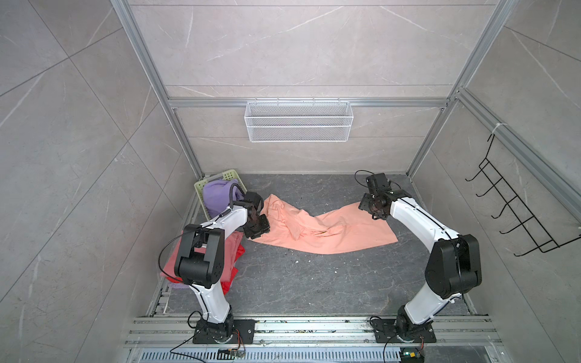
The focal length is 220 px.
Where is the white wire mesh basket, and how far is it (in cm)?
(266, 124), 95.3 cm
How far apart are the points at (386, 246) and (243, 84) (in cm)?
90.7
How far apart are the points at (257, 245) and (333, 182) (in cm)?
52.5
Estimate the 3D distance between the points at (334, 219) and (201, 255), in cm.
66.2
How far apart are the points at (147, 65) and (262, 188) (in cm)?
67.7
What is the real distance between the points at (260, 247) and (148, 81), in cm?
78.4
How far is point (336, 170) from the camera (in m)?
1.266
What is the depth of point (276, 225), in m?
1.005
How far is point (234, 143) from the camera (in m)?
1.118
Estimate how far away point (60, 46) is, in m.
0.528
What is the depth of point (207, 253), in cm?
49.8
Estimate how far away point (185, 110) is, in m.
0.976
